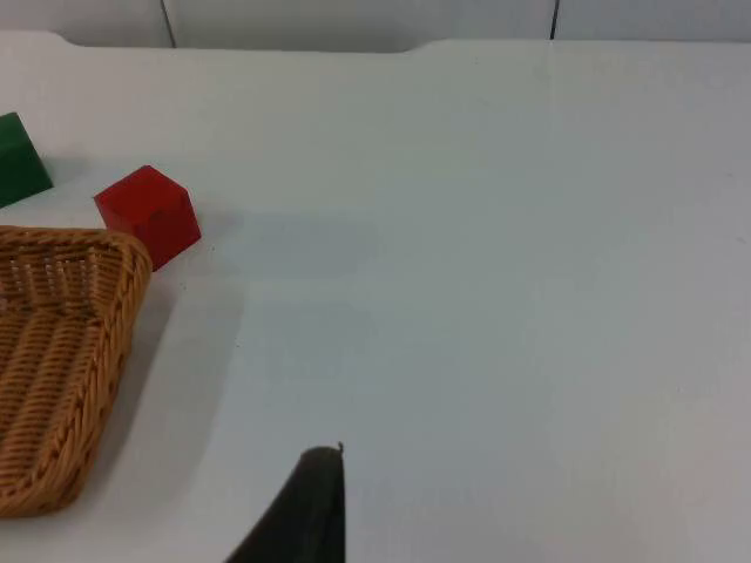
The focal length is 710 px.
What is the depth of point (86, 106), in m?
0.683
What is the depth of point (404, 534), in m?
0.395
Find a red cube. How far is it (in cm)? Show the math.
Pixel: (148, 216)
Edge pixels: (123, 177), (179, 252)
Size in the image = √((179 − 123)² + (252 − 177)²) = 94 px
True size ≈ 6.7 cm
Depth = focal length × true size / size in the image = 710 × 6.7 / 94 = 50.6 cm
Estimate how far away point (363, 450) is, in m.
0.430
